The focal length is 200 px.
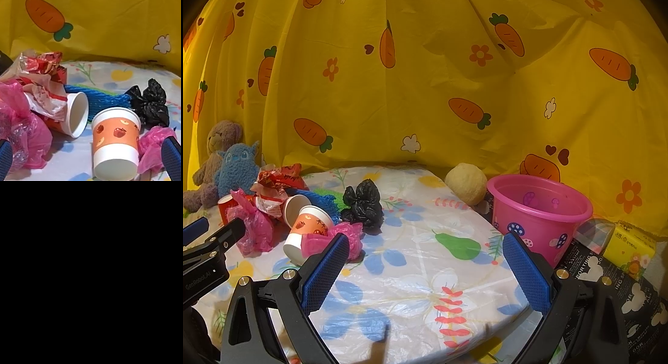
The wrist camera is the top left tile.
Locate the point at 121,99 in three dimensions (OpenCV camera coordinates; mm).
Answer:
(49, 14, 318)

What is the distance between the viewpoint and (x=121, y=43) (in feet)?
1.858

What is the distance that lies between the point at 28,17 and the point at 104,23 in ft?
0.714

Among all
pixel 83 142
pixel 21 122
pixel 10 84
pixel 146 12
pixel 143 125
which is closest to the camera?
pixel 10 84

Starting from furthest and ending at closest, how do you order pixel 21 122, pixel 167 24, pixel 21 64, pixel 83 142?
pixel 167 24 → pixel 83 142 → pixel 21 64 → pixel 21 122

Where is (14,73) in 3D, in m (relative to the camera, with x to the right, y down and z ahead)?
(-0.108, -0.024, 0.273)

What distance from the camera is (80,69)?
21.97 inches

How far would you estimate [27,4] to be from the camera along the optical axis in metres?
0.513

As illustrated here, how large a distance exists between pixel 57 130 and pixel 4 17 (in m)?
0.318

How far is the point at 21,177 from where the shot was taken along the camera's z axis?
0.228 metres

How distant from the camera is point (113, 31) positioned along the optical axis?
547mm

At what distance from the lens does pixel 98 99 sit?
13.37 inches

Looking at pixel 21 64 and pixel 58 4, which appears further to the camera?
pixel 58 4

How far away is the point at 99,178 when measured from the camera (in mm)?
232

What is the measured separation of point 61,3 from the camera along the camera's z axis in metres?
0.544

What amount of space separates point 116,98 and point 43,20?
0.371m

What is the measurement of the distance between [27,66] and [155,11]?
15.78 inches

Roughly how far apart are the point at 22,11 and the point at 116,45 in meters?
0.286

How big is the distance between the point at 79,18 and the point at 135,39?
17.2cm

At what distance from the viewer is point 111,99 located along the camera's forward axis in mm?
329

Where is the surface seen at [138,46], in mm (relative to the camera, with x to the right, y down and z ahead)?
(138, -126, 565)

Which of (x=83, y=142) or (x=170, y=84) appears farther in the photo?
(x=170, y=84)
